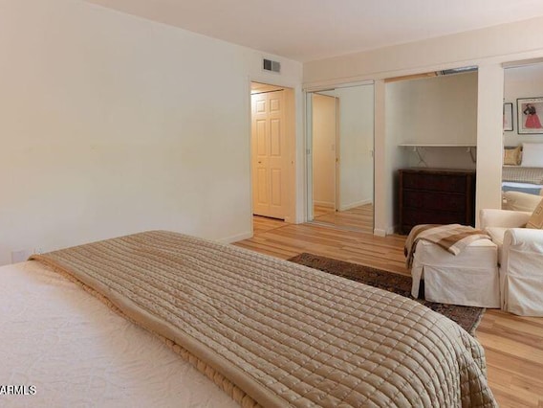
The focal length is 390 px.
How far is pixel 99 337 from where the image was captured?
1.10 metres

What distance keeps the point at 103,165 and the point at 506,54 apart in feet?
13.5

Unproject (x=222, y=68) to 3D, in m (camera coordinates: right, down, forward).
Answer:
(-0.57, -1.56, 4.50)

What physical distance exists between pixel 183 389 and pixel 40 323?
62cm

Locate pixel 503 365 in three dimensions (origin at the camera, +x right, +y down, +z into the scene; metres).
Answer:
(1.25, 0.87, 2.10)

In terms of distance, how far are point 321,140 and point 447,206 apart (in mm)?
2705

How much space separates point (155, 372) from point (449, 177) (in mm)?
4568

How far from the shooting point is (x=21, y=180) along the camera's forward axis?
119 inches

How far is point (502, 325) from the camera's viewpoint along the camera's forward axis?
256cm

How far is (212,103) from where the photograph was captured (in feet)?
14.5

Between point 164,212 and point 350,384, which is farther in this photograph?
point 164,212

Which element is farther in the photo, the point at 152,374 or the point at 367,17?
the point at 367,17

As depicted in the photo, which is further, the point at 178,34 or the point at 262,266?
the point at 178,34

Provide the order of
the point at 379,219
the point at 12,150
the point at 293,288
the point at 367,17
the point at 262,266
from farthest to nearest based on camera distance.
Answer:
the point at 379,219, the point at 367,17, the point at 12,150, the point at 262,266, the point at 293,288

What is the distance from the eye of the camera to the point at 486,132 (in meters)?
4.17

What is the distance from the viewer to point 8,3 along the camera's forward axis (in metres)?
2.88

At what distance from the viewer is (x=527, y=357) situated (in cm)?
217

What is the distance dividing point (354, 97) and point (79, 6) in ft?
15.4

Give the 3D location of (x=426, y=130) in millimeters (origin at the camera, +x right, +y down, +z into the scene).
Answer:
(2124, -1000, 5310)

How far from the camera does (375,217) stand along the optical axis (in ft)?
17.1

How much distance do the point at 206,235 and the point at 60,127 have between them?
74.7 inches

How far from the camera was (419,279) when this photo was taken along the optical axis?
116 inches

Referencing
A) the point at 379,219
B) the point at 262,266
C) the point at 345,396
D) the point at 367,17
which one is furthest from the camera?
the point at 379,219
